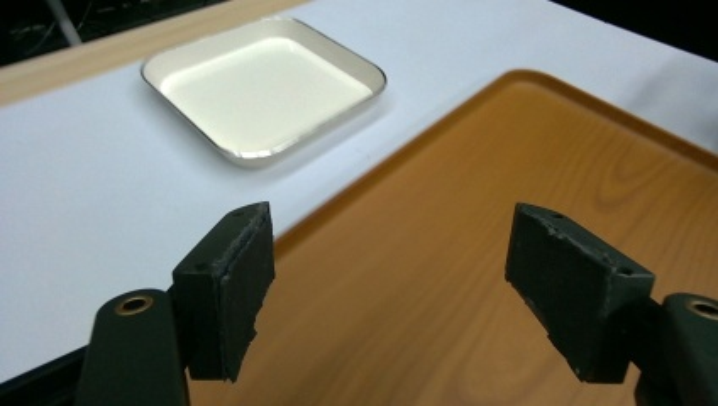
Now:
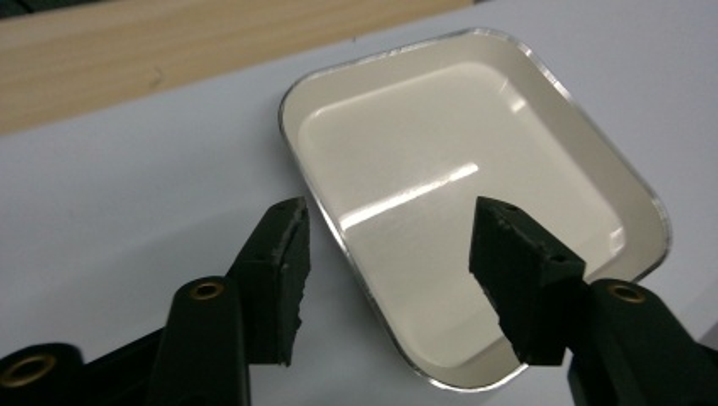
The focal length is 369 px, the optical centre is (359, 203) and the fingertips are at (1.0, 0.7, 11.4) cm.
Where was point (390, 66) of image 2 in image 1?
[214, 45]
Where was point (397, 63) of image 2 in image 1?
[218, 43]
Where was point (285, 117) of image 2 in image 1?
[148, 77]
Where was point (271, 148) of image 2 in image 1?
[145, 97]
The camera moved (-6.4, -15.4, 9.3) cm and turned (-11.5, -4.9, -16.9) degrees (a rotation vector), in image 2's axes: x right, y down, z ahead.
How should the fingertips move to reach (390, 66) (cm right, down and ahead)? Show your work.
In image 1: (214, 45)
Lens distortion: small
Without the rotation = (214, 45) rotated by (11.5, 4.9, 16.9) degrees = (301, -82)
Shift in y = -82 - 66 = -148 px
Pixels from centre = -82 - 203 = -285 px
Depth = (focal length × move down - pixels from centre × move ahead) / shift = (369 × (-15.4) - (-285) × 9.3) / (-148) = (-5682.6 - (-2650.5)) / (-148) = -3032.1 / (-148) = 20.5 cm
Right of the camera = (x - centre x) × depth / focal length = (390 - 359) × 20.5 / 369 = 1.7 cm
Down from the camera = (y - centre y) × depth / focal length = (66 - 203) × 20.5 / 369 = -7.6 cm
Offset = (right, down, depth) - fingertips = (1.7, -7.6, 20.5) - (1.0, 0.7, 11.4) = (0.7, -8.3, 9.1) cm
Between the fingers? no
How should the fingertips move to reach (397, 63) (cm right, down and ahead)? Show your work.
In image 1: (218, 43)
Lens distortion: small
Without the rotation = (218, 43) rotated by (11.5, 4.9, 16.9) degrees = (306, -83)
Shift in y = -83 - 63 = -146 px
Pixels from centre = -83 - 203 = -286 px
Depth = (focal length × move down - pixels from centre × move ahead) / shift = (369 × (-15.4) - (-286) × 9.3) / (-146) = (-5682.6 - (-2659.8)) / (-146) = -3022.8 / (-146) = 20.7 cm
Right of the camera = (x - centre x) × depth / focal length = (397 - 359) × 20.7 / 369 = 2.1 cm
Down from the camera = (y - centre y) × depth / focal length = (63 - 203) × 20.7 / 369 = -7.9 cm
Offset = (right, down, depth) - fingertips = (2.1, -7.9, 20.7) - (1.0, 0.7, 11.4) = (1.1, -8.6, 9.3) cm
Between the fingers? no
